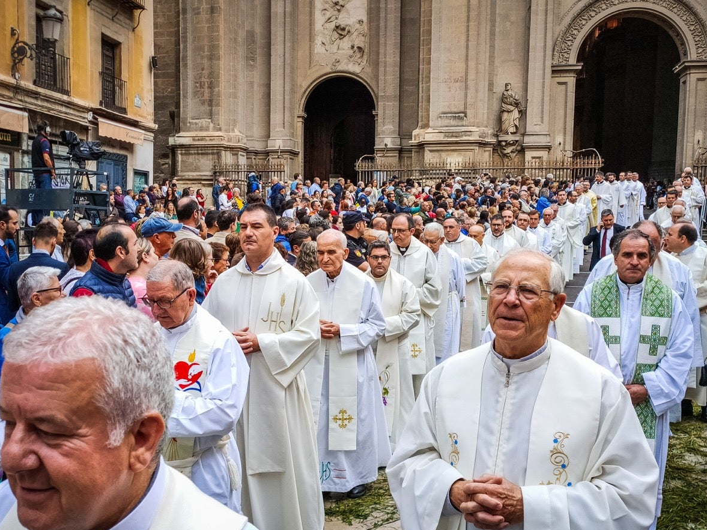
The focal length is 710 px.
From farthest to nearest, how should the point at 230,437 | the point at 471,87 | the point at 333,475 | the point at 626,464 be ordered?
the point at 471,87 → the point at 333,475 → the point at 230,437 → the point at 626,464

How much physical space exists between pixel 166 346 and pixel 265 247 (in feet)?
10.2

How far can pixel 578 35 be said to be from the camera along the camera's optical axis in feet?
85.8

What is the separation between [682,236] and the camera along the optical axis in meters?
7.40

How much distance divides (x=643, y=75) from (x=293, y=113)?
1935 cm

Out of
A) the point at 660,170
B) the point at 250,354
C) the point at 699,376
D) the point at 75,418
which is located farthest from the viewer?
the point at 660,170

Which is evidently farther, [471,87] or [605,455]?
[471,87]

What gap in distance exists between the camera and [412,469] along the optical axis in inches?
106

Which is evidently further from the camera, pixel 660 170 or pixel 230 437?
pixel 660 170

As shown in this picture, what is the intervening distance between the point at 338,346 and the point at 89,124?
16396 millimetres

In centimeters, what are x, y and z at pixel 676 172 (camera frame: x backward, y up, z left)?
(-2534, 330, -1157)

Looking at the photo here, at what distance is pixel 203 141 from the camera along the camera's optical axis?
26598 millimetres

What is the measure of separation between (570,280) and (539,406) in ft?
45.0

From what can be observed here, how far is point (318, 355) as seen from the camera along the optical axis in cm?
571

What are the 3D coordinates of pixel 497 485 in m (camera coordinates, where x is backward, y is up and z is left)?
(-2.39, -0.76, -0.49)

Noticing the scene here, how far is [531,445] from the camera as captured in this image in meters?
2.57

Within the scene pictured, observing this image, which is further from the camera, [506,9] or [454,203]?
[506,9]

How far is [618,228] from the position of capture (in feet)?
43.0

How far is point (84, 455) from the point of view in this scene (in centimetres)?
142

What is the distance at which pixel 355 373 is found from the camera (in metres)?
5.69

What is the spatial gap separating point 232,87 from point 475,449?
2631 centimetres

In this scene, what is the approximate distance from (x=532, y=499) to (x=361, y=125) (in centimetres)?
3152

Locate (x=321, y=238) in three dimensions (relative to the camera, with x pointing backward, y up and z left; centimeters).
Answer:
(-559, 21, 25)
